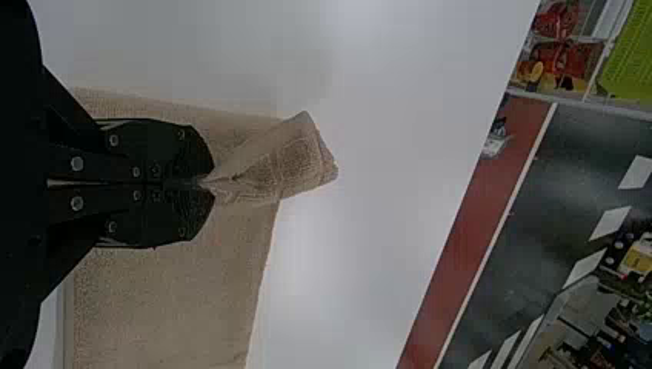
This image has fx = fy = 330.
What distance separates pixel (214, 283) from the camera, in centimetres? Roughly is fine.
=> 32
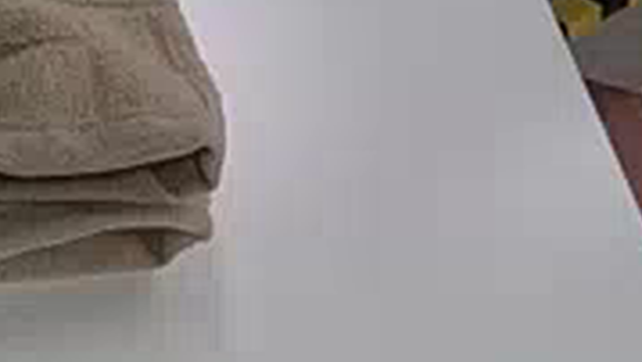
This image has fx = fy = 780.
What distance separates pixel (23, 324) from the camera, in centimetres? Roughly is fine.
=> 21
